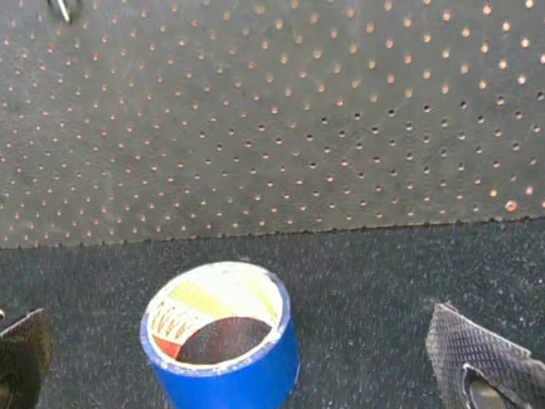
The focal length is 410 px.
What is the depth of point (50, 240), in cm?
44.0
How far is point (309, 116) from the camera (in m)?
0.329
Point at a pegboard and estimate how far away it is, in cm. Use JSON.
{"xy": [374, 92], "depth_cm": 31.1}
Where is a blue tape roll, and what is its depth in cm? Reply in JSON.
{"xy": [248, 381], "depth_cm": 21.6}
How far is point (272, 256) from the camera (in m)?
0.360
